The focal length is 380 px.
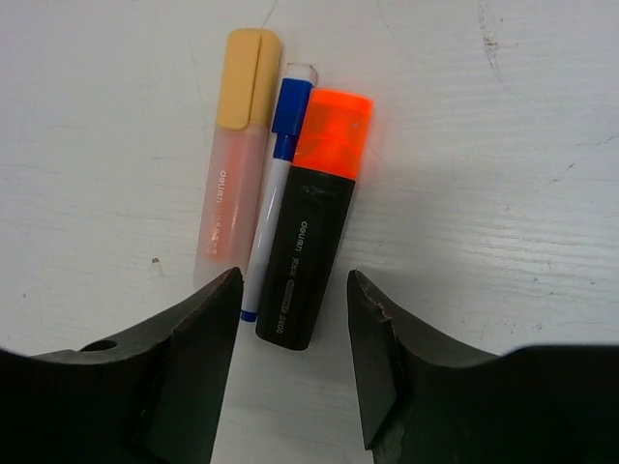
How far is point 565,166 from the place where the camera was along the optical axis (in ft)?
0.451

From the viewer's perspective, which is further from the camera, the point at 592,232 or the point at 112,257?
the point at 112,257

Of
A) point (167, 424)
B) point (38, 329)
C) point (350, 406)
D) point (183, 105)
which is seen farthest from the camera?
point (38, 329)

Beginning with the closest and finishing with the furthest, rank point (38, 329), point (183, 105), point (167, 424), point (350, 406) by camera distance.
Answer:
point (167, 424)
point (350, 406)
point (183, 105)
point (38, 329)

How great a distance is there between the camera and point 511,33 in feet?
0.467

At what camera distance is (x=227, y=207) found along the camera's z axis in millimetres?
160

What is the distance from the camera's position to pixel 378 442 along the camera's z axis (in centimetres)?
8.6

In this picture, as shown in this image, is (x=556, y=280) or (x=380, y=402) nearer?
(x=380, y=402)

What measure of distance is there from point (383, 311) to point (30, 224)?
0.205 meters

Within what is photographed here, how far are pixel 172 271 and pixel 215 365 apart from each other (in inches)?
3.34

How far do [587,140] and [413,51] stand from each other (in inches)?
2.87

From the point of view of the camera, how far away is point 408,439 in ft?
0.224

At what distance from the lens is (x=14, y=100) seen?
8.20 inches

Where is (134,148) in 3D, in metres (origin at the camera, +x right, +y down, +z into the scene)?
(-0.087, -0.045, 0.188)

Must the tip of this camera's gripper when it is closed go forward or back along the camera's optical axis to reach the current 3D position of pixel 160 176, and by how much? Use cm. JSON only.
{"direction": "forward", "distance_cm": 3.5}

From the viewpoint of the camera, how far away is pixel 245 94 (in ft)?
0.505

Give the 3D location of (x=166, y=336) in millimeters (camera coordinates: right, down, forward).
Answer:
(-31, 21, 82)

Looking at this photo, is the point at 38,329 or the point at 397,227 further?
the point at 38,329

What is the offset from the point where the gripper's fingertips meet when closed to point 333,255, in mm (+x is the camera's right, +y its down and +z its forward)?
(16, -9, 4)

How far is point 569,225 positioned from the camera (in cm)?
13.7

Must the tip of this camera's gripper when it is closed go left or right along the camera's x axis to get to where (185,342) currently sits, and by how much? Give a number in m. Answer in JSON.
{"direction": "left", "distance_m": 0.021}

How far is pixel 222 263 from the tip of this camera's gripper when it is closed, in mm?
34

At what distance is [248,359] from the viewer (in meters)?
0.171

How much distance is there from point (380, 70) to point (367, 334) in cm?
11.0

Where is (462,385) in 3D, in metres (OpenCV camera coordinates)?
(0.019, 0.018, 0.046)

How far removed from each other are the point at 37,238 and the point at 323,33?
0.603 feet

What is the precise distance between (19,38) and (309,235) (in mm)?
202
